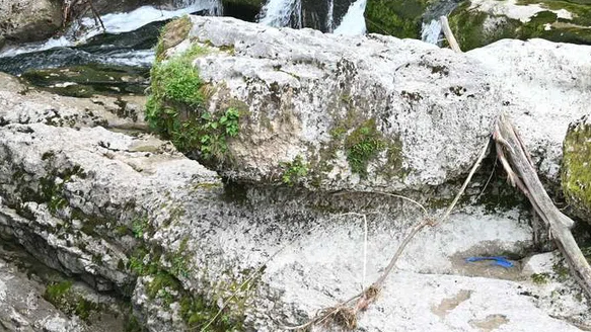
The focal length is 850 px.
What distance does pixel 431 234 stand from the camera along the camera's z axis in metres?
6.60

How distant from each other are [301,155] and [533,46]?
274 centimetres

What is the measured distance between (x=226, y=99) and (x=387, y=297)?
179 centimetres

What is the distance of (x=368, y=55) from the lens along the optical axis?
6.56 meters

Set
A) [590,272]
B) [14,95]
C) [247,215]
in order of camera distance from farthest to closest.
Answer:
[14,95]
[247,215]
[590,272]

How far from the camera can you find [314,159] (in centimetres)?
631

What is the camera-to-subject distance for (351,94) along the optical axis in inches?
246

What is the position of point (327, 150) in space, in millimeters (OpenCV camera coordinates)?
(244, -119, 6308)

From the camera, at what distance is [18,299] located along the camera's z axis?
793 cm

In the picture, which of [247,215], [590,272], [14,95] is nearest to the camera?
[590,272]

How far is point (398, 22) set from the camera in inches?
434

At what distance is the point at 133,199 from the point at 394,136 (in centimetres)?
240

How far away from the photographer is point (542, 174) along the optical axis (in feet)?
21.3

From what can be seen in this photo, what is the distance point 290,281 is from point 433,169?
1.36m

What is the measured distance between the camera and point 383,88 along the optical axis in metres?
6.23

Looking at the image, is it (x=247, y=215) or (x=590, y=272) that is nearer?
(x=590, y=272)

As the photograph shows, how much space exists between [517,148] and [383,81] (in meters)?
1.16

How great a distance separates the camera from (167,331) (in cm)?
669

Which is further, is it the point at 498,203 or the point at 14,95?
the point at 14,95

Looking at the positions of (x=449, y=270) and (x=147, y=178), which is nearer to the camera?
(x=449, y=270)

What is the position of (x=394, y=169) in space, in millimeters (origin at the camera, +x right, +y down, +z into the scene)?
(751, 25, 6407)

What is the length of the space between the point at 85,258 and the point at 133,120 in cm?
239

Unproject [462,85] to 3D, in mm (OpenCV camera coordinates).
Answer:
(1279, -613, 6414)
